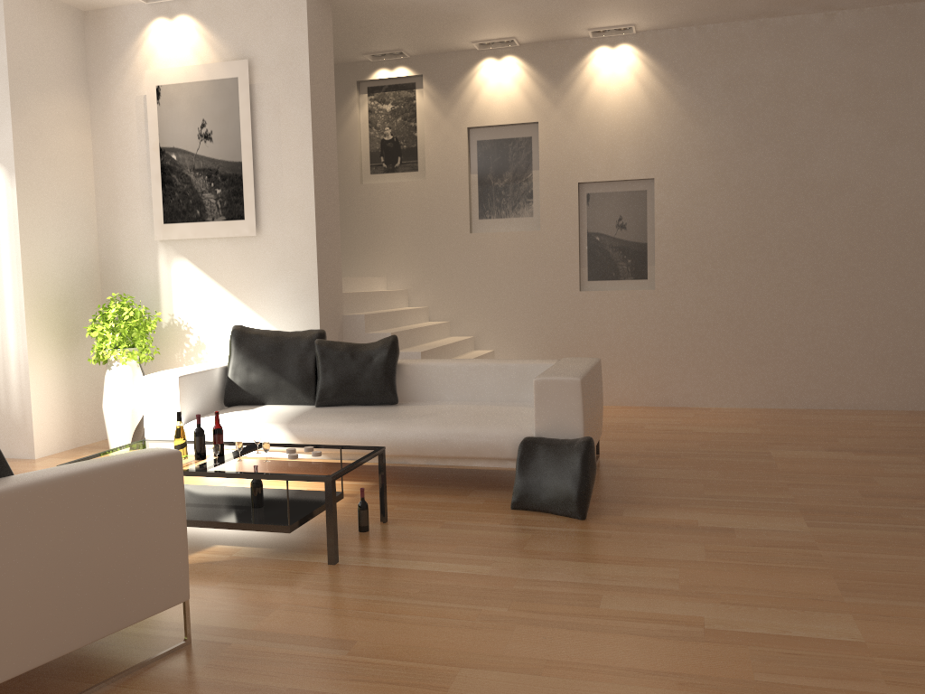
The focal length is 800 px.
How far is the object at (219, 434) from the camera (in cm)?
432.4
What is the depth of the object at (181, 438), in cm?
427.2
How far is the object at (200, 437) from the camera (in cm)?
424.9
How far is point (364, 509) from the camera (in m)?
4.293
